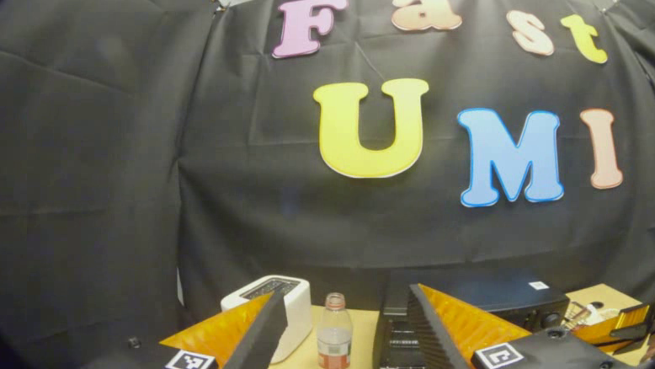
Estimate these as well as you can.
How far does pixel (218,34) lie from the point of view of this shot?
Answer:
The camera is 99.1 centimeters from pixel (218,34).
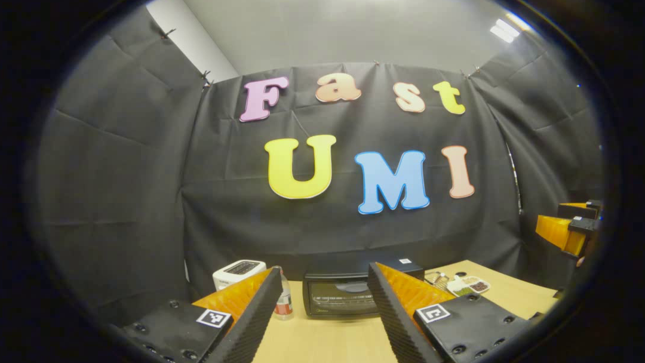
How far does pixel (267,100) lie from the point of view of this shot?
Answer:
The camera is 106.7 centimeters from pixel (267,100).
